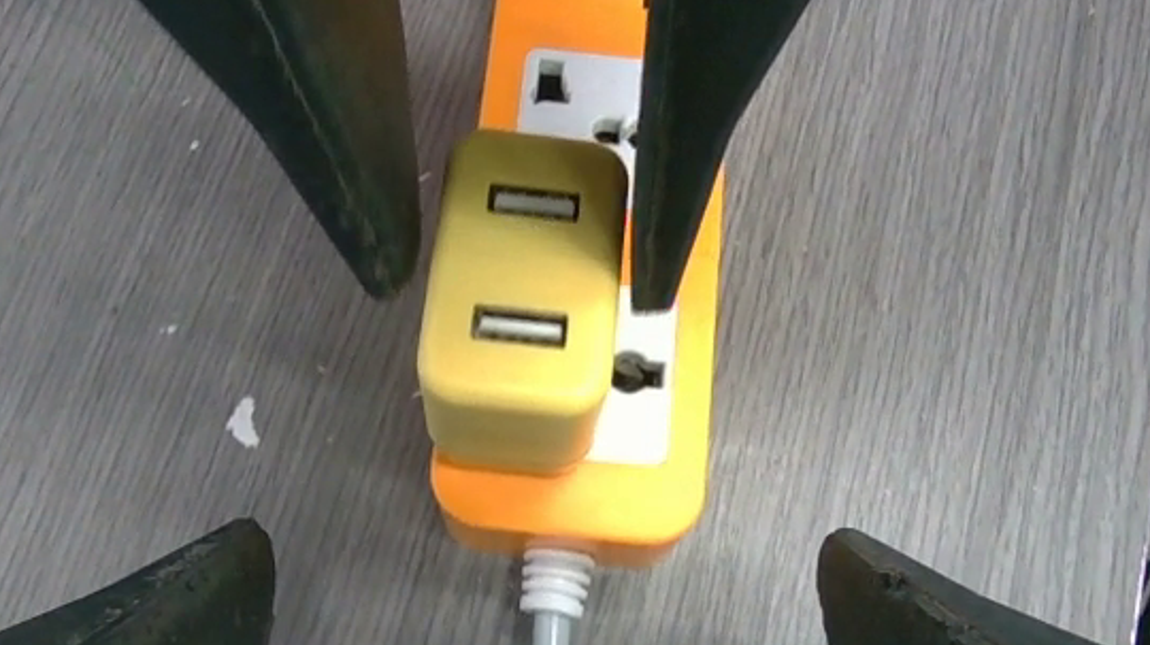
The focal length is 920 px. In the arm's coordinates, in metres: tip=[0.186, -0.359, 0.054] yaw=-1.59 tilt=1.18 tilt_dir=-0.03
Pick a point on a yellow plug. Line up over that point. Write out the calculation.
Yellow plug: pixel (524, 265)
Going straight down, the gripper lands at: (544, 566)
Offset right in the image ≈ -0.003 m
Offset up in the image ≈ 0.030 m
Image right, in the arm's axes = (cos(yaw), sin(yaw)) = (cos(-1.59), sin(-1.59)) = (-0.019, -1.000)
Image up, in the arm's axes = (-sin(yaw), cos(yaw)) = (1.000, -0.019)
Move = offset right · image right + offset up · image up = -0.003 · (-0.019, -1.000) + 0.030 · (1.000, -0.019) = (0.030, 0.002) m
New position = tip + move = (0.186, -0.359) + (0.030, 0.002) = (0.216, -0.357) m
Length of the move = √(0.030² + 0.002²) = 0.030 m
Lined up already (within 0.02 m)? 0.030 ≥ 0.02, so no
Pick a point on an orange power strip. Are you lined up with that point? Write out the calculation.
Orange power strip: pixel (618, 505)
Going straight down, the gripper lands at: (544, 566)
Offset right in the image ≈ 0.013 m
Offset up in the image ≈ 0.008 m
Image right, in the arm's axes = (cos(yaw), sin(yaw)) = (cos(-1.59), sin(-1.59)) = (-0.019, -1.000)
Image up, in the arm's axes = (-sin(yaw), cos(yaw)) = (1.000, -0.019)
Move = offset right · image right + offset up · image up = 0.013 · (-0.019, -1.000) + 0.008 · (1.000, -0.019) = (0.008, -0.013) m
New position = tip + move = (0.186, -0.359) + (0.008, -0.013) = (0.194, -0.372) m
Length of the move = √(0.008² + (-0.013)²) = 0.015 m
Lined up (within 0.02 m)? 0.015 < 0.02, so yes
